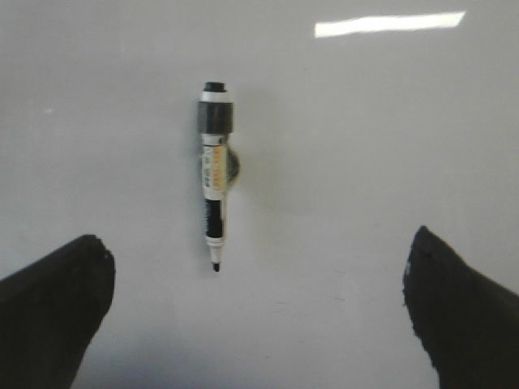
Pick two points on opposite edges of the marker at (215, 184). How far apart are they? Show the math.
Real size ≈ 14.0 cm
Edge pixels: (215, 82), (215, 271)
Size in pixels = 271 - 82 = 189 px
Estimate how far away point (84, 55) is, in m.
0.285
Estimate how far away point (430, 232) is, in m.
0.097
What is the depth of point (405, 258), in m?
0.315
